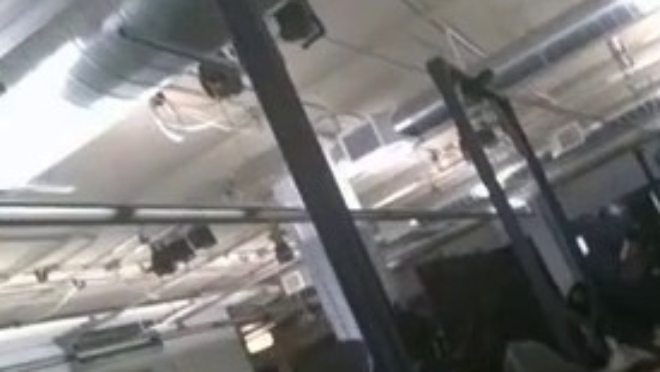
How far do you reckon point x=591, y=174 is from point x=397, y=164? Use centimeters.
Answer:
It comes to 117.5 cm.
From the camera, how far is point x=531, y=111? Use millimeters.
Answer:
I'd estimate 4676 mm.
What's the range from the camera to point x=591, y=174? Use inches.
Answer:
Maybe 179.4 in.
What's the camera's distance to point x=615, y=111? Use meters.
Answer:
Roughly 4.634 m from the viewpoint.
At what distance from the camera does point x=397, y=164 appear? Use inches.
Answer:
Approximately 192.0 in.
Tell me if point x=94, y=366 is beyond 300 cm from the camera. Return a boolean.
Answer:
True
